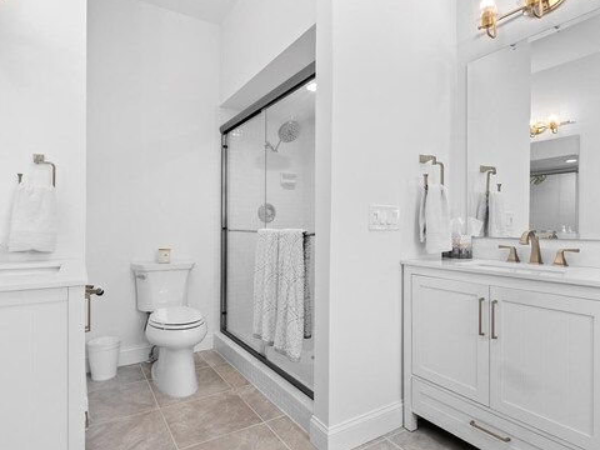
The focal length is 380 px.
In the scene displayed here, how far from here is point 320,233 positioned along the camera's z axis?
1.80 meters

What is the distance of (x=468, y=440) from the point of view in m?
1.68

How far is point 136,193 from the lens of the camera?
2912 mm

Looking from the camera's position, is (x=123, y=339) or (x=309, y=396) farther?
(x=123, y=339)

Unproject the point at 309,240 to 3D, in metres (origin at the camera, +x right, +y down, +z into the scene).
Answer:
(0.06, 0.09, 2.24)

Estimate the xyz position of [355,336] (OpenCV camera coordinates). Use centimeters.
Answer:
(27, 53, 182)

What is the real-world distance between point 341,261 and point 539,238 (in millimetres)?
1023

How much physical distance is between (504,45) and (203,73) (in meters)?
2.27

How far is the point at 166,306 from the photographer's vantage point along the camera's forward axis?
283cm

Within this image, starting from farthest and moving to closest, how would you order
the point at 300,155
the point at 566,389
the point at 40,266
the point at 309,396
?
the point at 300,155 > the point at 309,396 > the point at 40,266 > the point at 566,389

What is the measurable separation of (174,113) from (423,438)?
2809 mm

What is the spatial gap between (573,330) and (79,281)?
167 centimetres

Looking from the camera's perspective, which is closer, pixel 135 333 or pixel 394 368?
pixel 394 368

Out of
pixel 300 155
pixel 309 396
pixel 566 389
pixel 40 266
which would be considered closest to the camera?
pixel 566 389

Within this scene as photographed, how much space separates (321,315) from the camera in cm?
179

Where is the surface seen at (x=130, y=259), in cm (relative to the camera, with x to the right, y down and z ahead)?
(-129, 26, 289)

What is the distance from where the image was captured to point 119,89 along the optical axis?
2841mm

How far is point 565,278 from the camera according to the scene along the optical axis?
1.36 m

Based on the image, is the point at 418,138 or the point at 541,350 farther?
the point at 418,138

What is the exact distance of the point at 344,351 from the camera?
1783 millimetres

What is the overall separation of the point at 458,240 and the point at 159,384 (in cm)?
203

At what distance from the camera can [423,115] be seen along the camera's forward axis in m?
2.11

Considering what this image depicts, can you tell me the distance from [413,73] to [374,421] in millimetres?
1819
